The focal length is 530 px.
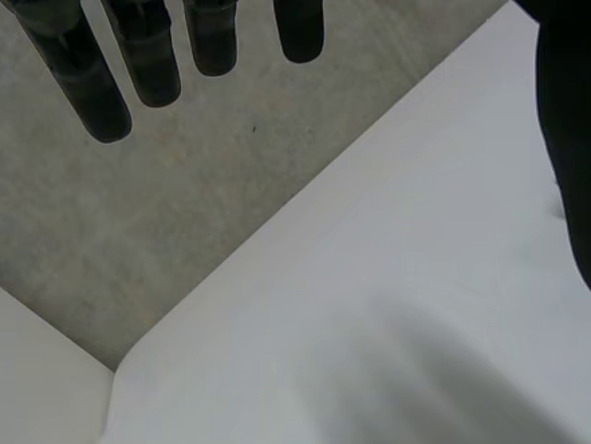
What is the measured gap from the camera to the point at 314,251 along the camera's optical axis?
53.0cm

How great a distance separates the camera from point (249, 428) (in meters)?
0.375

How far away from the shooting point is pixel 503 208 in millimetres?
366

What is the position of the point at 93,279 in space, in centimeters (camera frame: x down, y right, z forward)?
(7.4, -25.8, 67.7)

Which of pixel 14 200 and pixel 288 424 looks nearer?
pixel 288 424

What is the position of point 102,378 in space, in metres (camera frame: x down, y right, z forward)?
(0.196, -0.241, 0.654)

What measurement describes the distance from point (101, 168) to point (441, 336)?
481 millimetres

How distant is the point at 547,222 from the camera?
325 mm

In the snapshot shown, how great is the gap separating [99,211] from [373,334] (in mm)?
427

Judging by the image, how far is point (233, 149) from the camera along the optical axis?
2.219ft

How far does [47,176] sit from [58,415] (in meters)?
0.276

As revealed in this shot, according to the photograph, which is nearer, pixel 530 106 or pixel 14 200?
pixel 530 106

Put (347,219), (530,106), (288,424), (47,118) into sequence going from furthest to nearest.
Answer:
(47,118) → (347,219) → (530,106) → (288,424)

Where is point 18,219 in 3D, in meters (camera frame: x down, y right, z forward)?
(-0.003, -0.330, 0.639)

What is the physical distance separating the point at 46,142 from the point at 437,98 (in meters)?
0.456

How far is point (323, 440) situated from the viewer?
31.5 cm

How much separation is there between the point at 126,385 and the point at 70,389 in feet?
0.201

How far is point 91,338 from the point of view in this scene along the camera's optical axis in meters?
0.693

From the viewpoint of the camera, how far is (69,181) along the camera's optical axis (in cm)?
64.1

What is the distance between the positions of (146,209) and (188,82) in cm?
16.4

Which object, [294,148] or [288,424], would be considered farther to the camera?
[294,148]

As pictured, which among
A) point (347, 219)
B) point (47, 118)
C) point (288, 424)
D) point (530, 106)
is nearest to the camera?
point (288, 424)

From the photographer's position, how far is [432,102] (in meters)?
0.615
